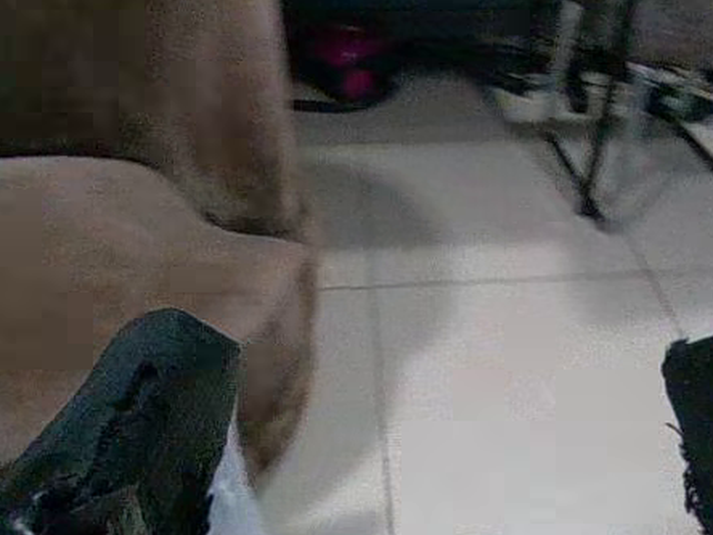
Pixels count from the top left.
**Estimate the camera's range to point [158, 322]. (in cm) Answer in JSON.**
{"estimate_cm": 9.0}

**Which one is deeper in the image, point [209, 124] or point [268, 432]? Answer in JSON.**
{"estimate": "point [268, 432]"}

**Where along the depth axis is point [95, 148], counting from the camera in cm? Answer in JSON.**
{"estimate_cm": 93.3}

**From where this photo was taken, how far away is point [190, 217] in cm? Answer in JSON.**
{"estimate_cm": 81.5}

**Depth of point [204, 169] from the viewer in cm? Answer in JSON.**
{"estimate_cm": 75.5}

